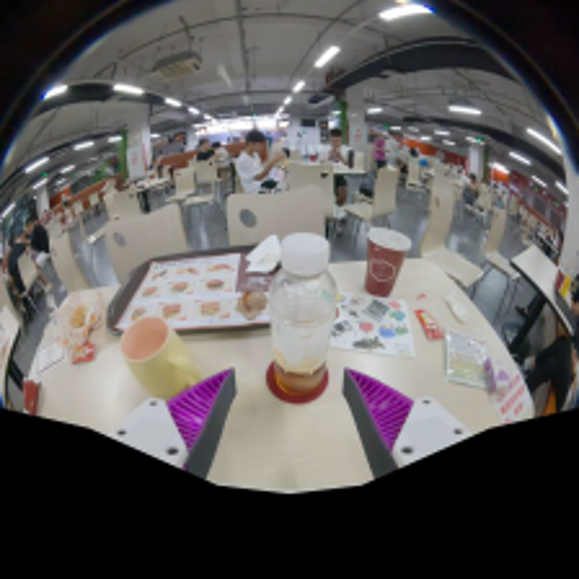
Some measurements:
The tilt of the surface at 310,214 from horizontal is 73°.
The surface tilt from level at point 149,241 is 75°.
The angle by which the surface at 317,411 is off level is 0°.
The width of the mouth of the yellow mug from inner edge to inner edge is 7.7 cm.
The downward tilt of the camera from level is 38°.
